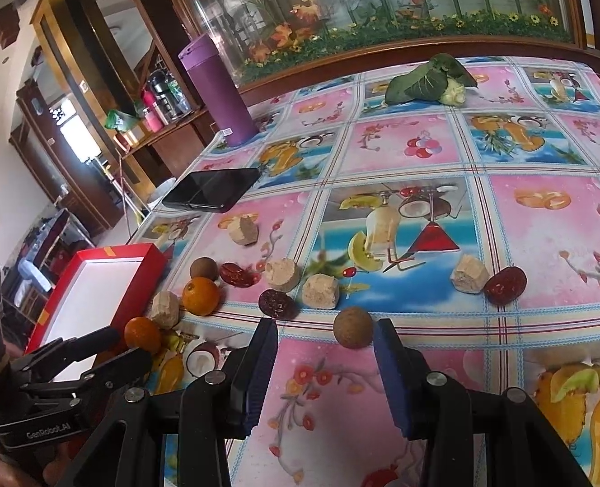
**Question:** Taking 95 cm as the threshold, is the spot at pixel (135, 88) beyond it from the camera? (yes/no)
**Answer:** Yes.

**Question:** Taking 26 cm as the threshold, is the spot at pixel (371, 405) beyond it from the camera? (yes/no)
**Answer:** No.

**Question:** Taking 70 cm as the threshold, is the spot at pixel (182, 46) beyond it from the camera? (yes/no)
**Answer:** Yes.

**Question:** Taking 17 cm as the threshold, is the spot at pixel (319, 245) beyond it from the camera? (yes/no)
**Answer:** Yes.

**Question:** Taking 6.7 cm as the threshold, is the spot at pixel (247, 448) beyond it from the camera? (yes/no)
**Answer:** Yes.

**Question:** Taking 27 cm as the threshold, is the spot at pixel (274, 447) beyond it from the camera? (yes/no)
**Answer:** No.

